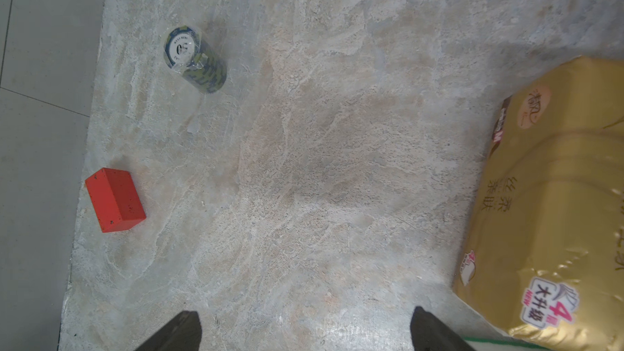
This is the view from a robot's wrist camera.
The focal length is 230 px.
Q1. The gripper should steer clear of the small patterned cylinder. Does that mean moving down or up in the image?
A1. Down.

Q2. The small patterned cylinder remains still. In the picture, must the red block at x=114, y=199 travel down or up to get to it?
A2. Up.

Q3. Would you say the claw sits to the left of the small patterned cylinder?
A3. No.

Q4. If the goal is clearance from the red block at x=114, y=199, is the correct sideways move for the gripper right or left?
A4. Right.

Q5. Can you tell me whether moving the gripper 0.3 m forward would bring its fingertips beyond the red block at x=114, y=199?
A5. Yes.

